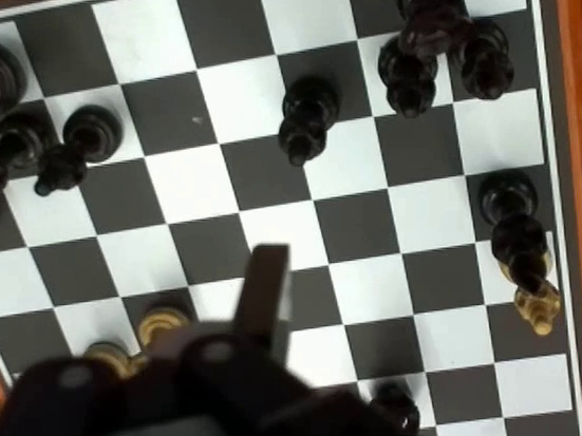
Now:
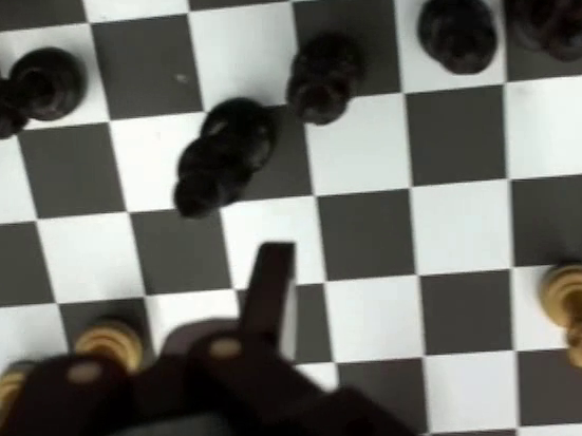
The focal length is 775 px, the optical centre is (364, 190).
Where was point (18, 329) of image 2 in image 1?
[92, 319]
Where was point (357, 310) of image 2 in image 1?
[356, 284]
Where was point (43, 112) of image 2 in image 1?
[93, 156]
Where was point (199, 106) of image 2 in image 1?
[213, 139]
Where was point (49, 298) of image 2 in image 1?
[113, 293]
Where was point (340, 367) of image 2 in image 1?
[348, 328]
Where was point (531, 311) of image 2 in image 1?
[495, 274]
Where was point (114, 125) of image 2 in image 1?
[148, 159]
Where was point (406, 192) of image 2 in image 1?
[384, 192]
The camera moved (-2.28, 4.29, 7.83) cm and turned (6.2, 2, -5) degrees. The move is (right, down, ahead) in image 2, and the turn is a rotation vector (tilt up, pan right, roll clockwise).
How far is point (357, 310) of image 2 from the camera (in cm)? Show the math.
Match in image 1: (356, 284)
Lens distortion: small
Without the rotation = (356, 284) rotated by (-6.2, -2, 5) degrees = (316, 368)
Disparity in y = 368 − 310 = 58 px
Pixels from centre = 368 − 190 = 178 px
Depth = (focal length × move down − pixels from centre × move ahead) ÷ disparity = (775 × 4.29 − 178 × 7.83) ÷ 58 = (3324.75 − 1393.74) ÷ 58 = 1931.01 ÷ 58 = 33.3 cm
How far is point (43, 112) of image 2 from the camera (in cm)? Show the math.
Match in image 1: (93, 156)
Lens distortion: small
Without the rotation = (93, 156) rotated by (-6.2, -2, 5) degrees = (63, 215)
Disparity in y = 215 − 112 = 103 px
Pixels from centre = 215 − 190 = 25 px
Depth = (focal length × move down − pixels from centre × move ahead) ÷ disparity = (775 × 4.29 − 25 × 7.83) ÷ 103 = (3324.75 − 195.75) ÷ 103 = 3129 ÷ 103 = 30.4 cm
